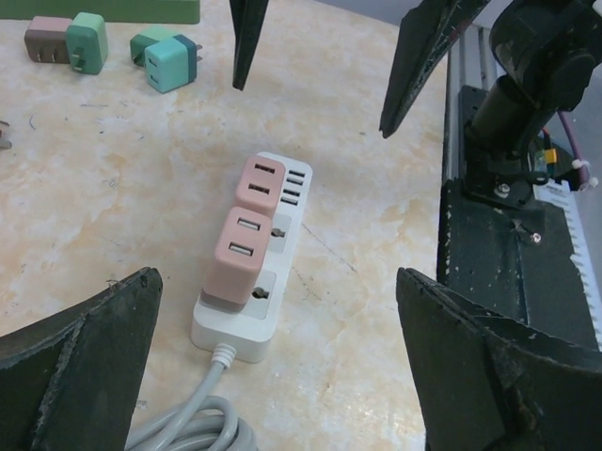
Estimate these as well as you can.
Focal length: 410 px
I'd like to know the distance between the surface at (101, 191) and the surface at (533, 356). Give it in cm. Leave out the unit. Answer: 31
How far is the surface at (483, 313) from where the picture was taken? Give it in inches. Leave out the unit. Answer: 4
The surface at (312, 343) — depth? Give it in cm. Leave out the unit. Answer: 27
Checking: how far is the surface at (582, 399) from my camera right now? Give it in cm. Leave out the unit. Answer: 6
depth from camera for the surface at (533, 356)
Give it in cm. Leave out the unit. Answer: 8
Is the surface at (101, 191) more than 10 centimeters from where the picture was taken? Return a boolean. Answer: True
